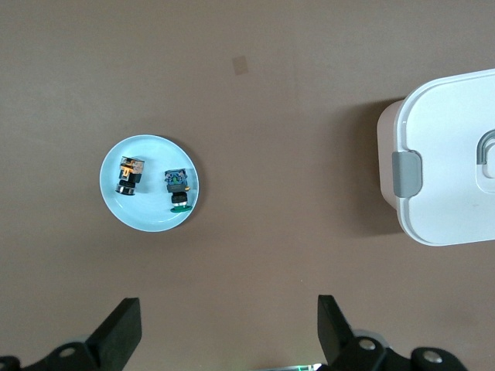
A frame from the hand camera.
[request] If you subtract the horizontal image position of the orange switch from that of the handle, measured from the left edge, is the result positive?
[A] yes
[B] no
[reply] A
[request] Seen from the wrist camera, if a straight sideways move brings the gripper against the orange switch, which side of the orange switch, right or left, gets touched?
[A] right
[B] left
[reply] A
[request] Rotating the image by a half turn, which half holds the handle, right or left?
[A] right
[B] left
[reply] B
